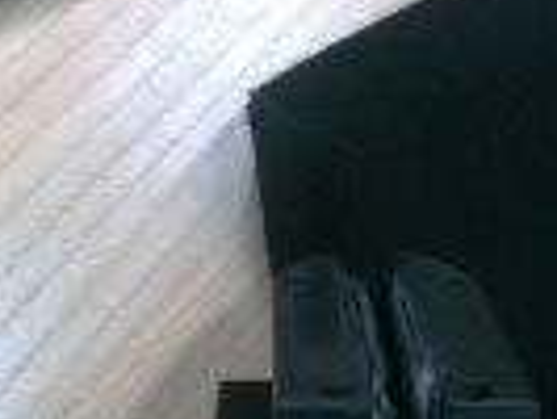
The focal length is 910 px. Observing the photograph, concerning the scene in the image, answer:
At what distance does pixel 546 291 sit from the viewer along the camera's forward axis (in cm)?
10.3

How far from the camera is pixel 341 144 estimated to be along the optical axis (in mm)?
111

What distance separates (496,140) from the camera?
11.3 centimetres

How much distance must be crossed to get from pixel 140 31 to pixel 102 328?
0.045 metres

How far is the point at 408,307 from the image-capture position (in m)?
0.089

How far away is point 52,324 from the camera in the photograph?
11.3cm

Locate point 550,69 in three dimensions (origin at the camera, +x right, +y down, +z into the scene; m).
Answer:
(0.035, -0.018, 0.120)

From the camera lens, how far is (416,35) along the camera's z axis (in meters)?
0.130

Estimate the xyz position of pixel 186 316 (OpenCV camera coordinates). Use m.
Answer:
(-0.012, 0.014, 0.115)

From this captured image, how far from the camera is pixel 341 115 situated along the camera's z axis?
0.113m

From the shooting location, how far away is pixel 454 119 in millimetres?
114

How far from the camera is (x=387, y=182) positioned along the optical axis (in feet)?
0.357

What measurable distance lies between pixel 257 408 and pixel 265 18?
0.067 metres

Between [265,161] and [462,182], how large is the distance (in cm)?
2.4

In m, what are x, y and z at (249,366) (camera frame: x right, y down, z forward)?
(-0.004, 0.020, 0.112)

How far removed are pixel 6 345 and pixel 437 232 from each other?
0.179 ft
